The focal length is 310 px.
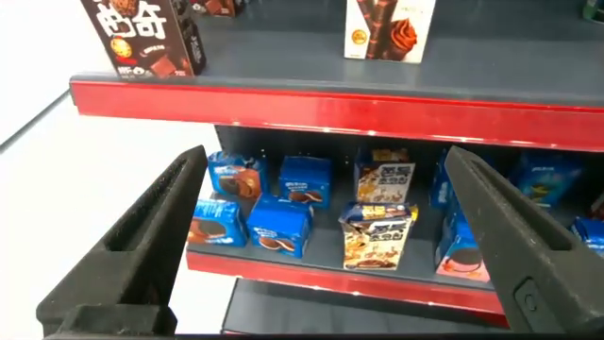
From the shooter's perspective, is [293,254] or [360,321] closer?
[293,254]

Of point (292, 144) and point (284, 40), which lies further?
point (292, 144)

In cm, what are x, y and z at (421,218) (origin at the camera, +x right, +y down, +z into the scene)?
(26.2, 9.9, 67.8)

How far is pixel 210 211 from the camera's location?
1.971ft

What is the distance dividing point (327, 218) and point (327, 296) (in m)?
0.408

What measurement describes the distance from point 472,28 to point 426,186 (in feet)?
1.349

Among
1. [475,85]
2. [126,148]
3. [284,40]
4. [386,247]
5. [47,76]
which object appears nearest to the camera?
[475,85]

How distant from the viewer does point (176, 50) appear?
309mm

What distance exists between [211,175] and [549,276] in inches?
27.41

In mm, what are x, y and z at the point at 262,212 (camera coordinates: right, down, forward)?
(-79, 75, 604)

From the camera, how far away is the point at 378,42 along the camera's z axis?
330 millimetres

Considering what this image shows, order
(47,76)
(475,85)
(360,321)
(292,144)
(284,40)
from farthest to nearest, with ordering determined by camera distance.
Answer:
(47,76), (360,321), (292,144), (284,40), (475,85)

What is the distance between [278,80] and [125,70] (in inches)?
6.69

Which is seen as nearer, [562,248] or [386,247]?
[562,248]

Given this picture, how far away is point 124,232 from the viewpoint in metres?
0.083

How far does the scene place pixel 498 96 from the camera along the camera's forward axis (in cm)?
28.9

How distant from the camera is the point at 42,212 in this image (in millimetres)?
1517

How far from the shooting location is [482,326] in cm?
88.5

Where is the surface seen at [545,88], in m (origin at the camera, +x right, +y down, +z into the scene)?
(0.235, -0.083, 0.295)

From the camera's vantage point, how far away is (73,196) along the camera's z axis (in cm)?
157.0

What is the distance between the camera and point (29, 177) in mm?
1671

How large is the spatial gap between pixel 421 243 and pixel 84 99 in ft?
2.038

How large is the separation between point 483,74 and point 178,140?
5.285ft
